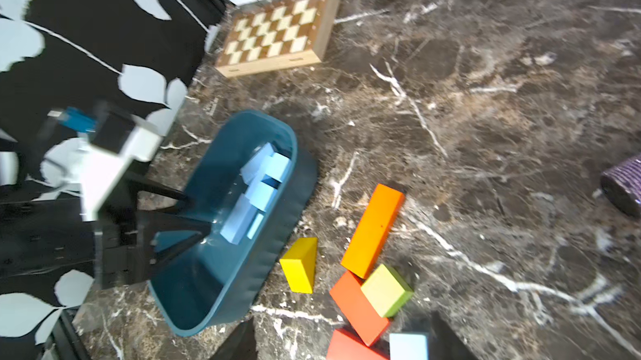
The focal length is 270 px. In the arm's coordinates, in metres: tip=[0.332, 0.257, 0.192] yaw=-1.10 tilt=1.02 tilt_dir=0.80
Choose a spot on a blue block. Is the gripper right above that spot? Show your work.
Blue block: pixel (407, 343)
Going straight down, the gripper lands at: (436, 330)
Gap right in the picture ~ -0.018 m
Gap up in the picture ~ -0.009 m
Picture right, in the arm's axes = (cos(yaw), sin(yaw)) = (cos(-1.10), sin(-1.10)) = (0.454, -0.891)
Picture up, in the arm's axes = (-sin(yaw), cos(yaw)) = (0.891, 0.454)
Move = gap right * picture right + gap up * picture up = -0.018 * (0.454, -0.891) + (-0.009) * (0.891, 0.454) = (-0.016, 0.012) m
Target = tip + move = (0.332, 0.257) + (-0.016, 0.012) = (0.316, 0.269) m
Distance to move = sqrt((-0.016)**2 + 0.012**2) = 0.02000 m
Lined up (within 0.02 m)? 0.02000 >= 0.02, so no
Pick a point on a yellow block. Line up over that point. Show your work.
Yellow block: pixel (298, 262)
Going straight down, the gripper lands at: (436, 330)
Gap right in the picture ~ -0.127 m
Gap up in the picture ~ 0.059 m
Picture right, in the arm's axes = (cos(yaw), sin(yaw)) = (cos(-1.10), sin(-1.10)) = (0.454, -0.891)
Picture up, in the arm's axes = (-sin(yaw), cos(yaw)) = (0.891, 0.454)
Move = gap right * picture right + gap up * picture up = -0.127 * (0.454, -0.891) + 0.059 * (0.891, 0.454) = (-0.005, 0.140) m
Target = tip + move = (0.332, 0.257) + (-0.005, 0.140) = (0.327, 0.397) m
Distance to move = sqrt((-0.005)**2 + 0.140**2) = 0.140 m
Lined up before moving (within 0.02 m)? 0.140 >= 0.02, so no
